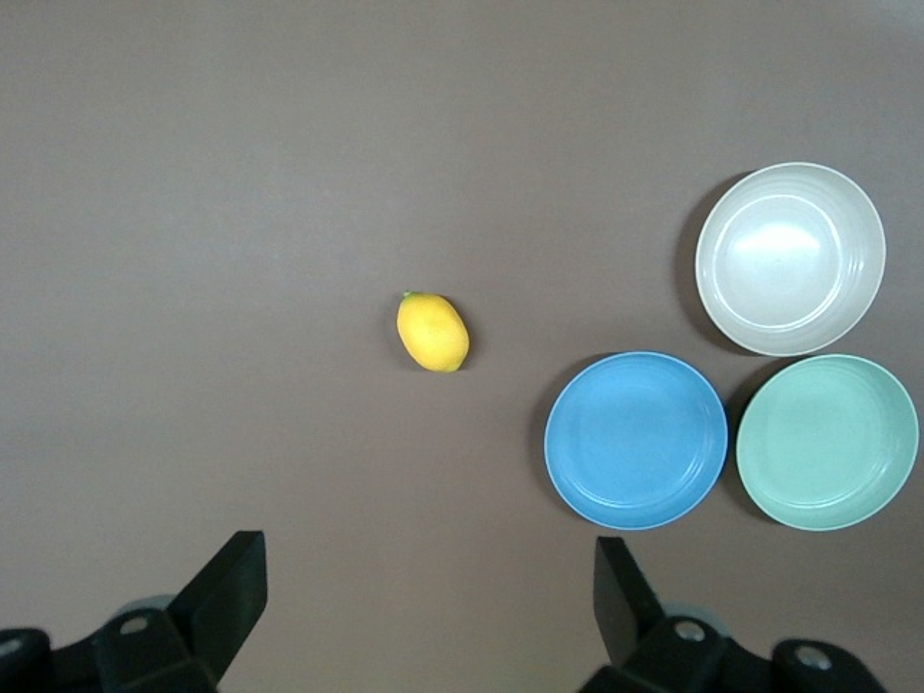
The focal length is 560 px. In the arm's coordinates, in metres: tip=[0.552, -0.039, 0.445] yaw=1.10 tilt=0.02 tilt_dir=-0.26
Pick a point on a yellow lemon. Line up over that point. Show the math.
Yellow lemon: pixel (430, 328)
Spot straight below the gripper: (455, 368)
Offset right in the picture ≈ -0.023 m
Offset up in the picture ≈ 0.047 m
Picture right, in the arm's axes = (cos(yaw), sin(yaw)) = (cos(1.10), sin(1.10)) = (0.454, 0.891)
Picture up, in the arm's axes = (-sin(yaw), cos(yaw)) = (-0.891, 0.454)
Move = offset right * picture right + offset up * picture up = -0.023 * (0.454, 0.891) + 0.047 * (-0.891, 0.454) = (-0.052, 0.001) m
Target = tip + move = (0.552, -0.039) + (-0.052, 0.001) = (0.500, -0.038) m
Distance to move = sqrt((-0.052)^2 + 0.001^2) = 0.052 m
Lined up already (within 0.02 m)? 0.052 >= 0.02, so no
